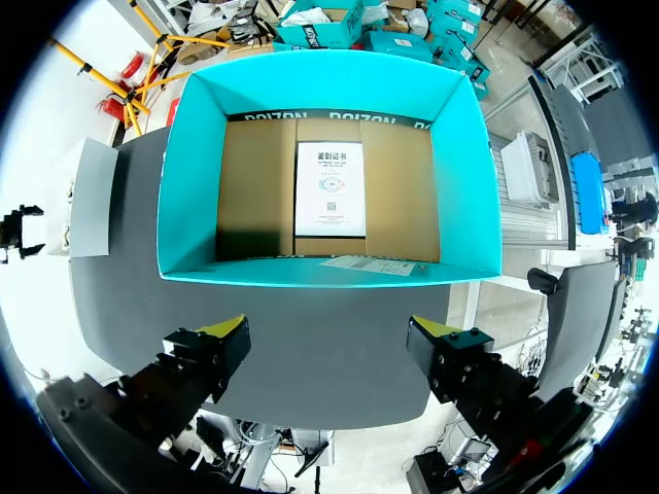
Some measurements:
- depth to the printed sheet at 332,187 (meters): 0.348
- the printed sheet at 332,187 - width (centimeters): 11.2
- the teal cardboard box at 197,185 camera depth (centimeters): 26.8
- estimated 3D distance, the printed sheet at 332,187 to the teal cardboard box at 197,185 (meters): 0.214
